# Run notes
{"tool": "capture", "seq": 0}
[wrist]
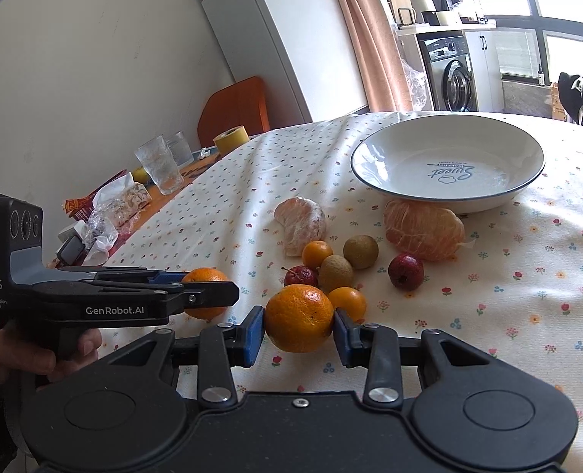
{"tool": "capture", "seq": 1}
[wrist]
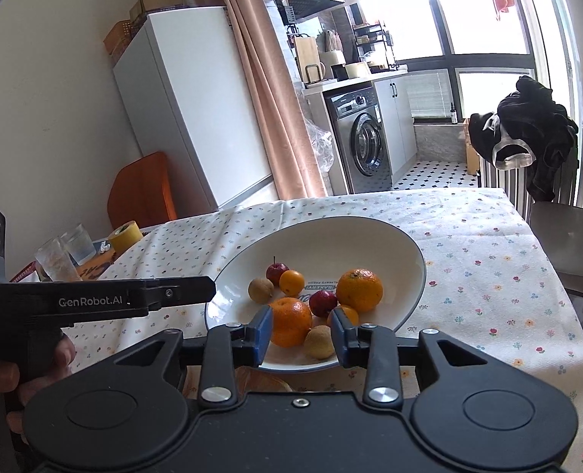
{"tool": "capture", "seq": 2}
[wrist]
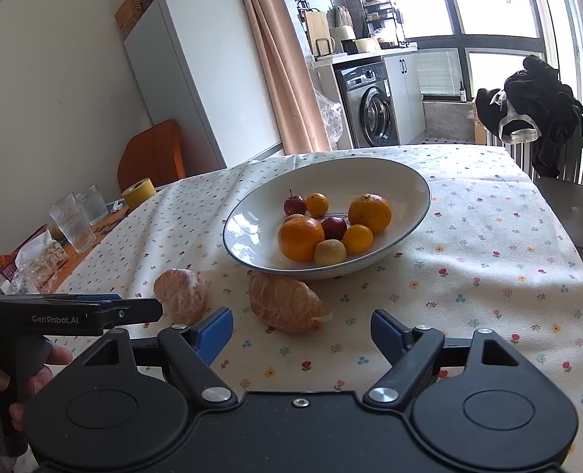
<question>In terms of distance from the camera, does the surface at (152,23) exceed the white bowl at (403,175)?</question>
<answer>yes</answer>
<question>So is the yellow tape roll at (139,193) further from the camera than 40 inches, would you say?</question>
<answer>no</answer>
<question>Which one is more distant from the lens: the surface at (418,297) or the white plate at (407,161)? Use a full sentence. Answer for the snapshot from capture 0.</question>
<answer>Of the surface at (418,297) and the white plate at (407,161), the one farther from the camera is the white plate at (407,161).</answer>
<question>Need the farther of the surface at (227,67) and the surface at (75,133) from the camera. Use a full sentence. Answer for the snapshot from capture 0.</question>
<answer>Of the surface at (227,67) and the surface at (75,133), the camera is farther from the surface at (227,67).</answer>
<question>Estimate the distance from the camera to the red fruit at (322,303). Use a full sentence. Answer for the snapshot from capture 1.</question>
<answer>The red fruit at (322,303) is at a depth of 9.4 inches.</answer>
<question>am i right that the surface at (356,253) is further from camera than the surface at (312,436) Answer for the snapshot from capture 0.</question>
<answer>yes</answer>
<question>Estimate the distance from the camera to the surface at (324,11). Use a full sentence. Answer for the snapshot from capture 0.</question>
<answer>From the look of it, the surface at (324,11) is 36.2 inches from the camera.</answer>
